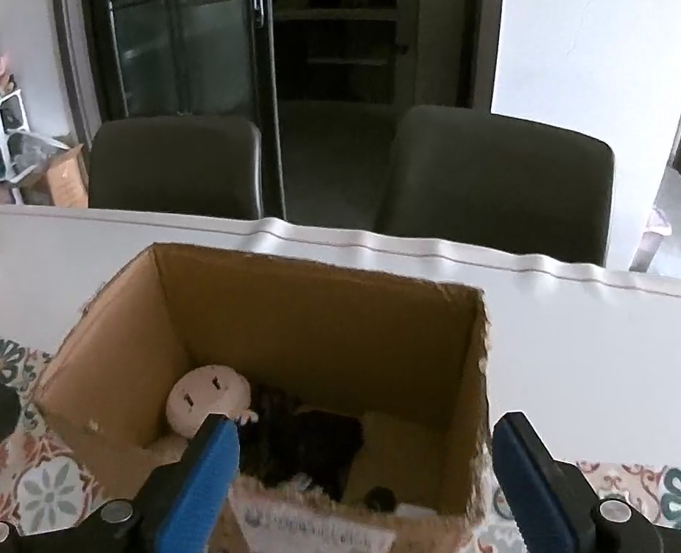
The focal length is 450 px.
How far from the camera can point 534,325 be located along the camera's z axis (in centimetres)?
45.1

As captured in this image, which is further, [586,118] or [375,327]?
[586,118]

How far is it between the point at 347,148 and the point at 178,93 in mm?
1250

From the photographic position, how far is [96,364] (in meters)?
0.260

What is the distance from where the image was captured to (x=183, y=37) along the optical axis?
4.635 feet

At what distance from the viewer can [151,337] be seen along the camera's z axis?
0.320 metres

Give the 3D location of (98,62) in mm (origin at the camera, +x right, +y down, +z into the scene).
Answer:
(-981, -874, 1496)

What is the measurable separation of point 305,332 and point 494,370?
19.8 centimetres

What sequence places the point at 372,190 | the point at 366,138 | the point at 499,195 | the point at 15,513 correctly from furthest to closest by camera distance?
the point at 366,138, the point at 372,190, the point at 499,195, the point at 15,513

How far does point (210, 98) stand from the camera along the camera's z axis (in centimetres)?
155.7

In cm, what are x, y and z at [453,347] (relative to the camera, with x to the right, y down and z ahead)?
(7.3, 4.6, 28.6)

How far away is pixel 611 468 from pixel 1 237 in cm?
93.5

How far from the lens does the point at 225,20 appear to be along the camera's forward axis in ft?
4.421

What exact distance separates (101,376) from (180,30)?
5.064ft

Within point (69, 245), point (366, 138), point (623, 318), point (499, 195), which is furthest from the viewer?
point (366, 138)

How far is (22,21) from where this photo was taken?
51.94 inches

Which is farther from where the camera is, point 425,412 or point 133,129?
point 133,129

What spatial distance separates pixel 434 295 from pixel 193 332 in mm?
197

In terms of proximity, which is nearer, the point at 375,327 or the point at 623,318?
the point at 375,327

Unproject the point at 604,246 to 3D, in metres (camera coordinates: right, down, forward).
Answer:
(0.429, -0.054, 0.651)

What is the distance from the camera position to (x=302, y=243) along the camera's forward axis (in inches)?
22.79

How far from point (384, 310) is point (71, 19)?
5.935 feet

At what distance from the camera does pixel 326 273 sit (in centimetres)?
28.2
